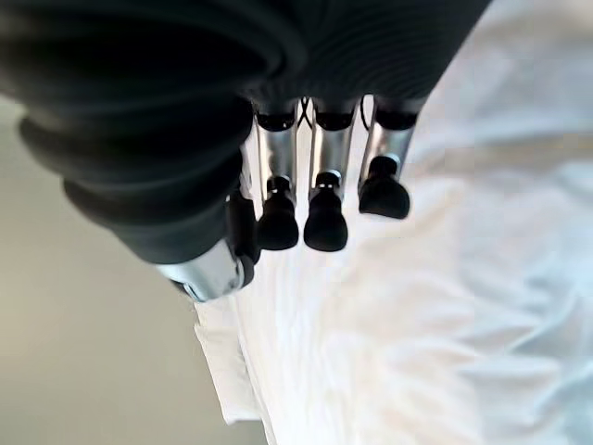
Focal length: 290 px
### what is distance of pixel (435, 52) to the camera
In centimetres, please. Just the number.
6.7

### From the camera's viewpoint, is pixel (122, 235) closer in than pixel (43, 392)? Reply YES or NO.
YES.

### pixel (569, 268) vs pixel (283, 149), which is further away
pixel (569, 268)

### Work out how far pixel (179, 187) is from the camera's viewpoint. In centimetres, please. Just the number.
6.4

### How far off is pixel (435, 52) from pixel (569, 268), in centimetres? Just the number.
16.5

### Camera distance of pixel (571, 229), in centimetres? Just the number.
16.2

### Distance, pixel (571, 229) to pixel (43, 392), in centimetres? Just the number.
134.6

